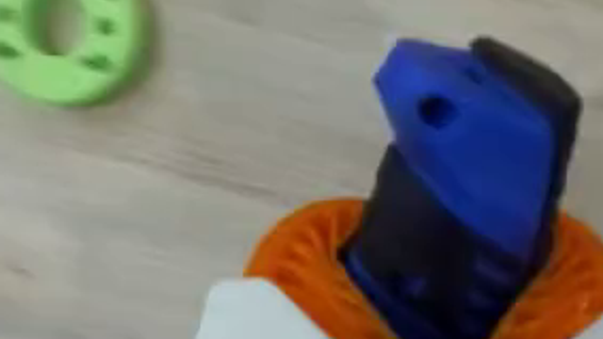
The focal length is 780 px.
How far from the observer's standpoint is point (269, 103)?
0.443 meters

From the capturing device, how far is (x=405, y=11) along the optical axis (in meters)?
0.426

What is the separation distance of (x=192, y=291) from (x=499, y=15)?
22.8 centimetres

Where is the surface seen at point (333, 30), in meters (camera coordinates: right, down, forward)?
(0.018, -0.077, 0.436)

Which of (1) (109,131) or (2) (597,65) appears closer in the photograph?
(2) (597,65)

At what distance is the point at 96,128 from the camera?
1.532 feet

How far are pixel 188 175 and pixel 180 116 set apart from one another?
0.034m

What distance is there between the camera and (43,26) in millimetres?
463

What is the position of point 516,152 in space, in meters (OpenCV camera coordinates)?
(0.046, -0.004, 0.161)

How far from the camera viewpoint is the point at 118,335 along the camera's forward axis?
1.504ft

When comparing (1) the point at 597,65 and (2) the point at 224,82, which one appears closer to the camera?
(1) the point at 597,65

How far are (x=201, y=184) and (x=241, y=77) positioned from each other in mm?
64

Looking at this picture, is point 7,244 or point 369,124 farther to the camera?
point 7,244

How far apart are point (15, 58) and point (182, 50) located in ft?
0.292

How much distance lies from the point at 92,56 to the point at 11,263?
13.0 cm

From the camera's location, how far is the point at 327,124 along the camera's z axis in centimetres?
43.4

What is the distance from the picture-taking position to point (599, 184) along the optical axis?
396 mm

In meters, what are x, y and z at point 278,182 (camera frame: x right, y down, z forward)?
(-0.012, 0.007, 0.440)

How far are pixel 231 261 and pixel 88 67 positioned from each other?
132 millimetres

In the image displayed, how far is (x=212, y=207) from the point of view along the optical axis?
1.471 feet

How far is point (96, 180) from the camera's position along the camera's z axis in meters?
0.466
